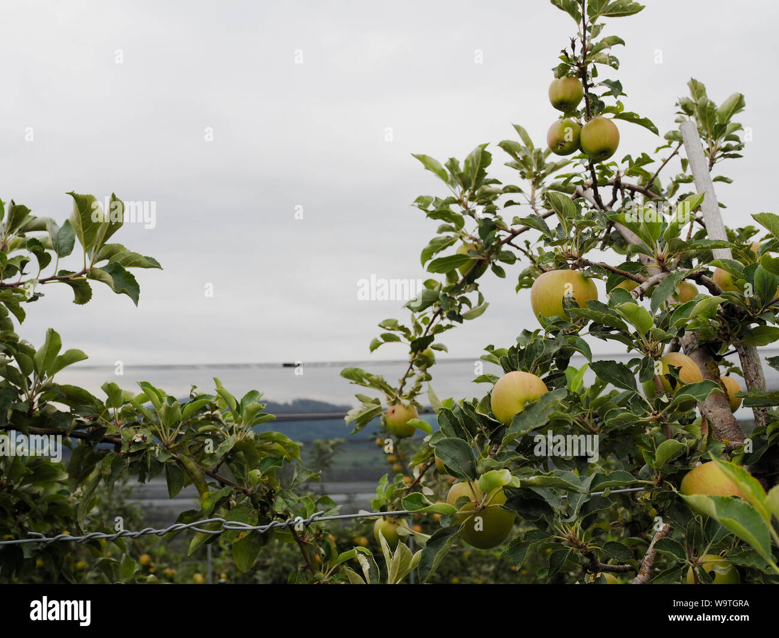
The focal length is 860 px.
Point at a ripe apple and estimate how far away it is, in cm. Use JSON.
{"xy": [558, 290], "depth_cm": 101.2}
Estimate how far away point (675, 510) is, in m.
0.900
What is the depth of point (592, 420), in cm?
98.6
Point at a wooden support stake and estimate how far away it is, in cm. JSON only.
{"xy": [719, 253], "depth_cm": 107.3}
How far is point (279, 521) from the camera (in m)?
1.154
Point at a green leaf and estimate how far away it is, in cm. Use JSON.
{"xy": [735, 519], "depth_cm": 58.5}
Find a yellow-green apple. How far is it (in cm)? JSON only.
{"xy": [482, 518], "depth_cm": 92.2}
